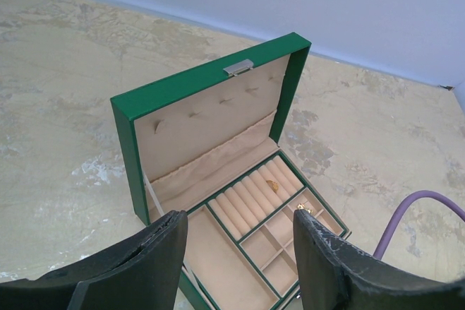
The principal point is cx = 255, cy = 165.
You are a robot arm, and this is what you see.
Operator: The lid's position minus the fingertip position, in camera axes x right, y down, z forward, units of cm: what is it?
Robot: (-2.4, -9.8, 16.9)
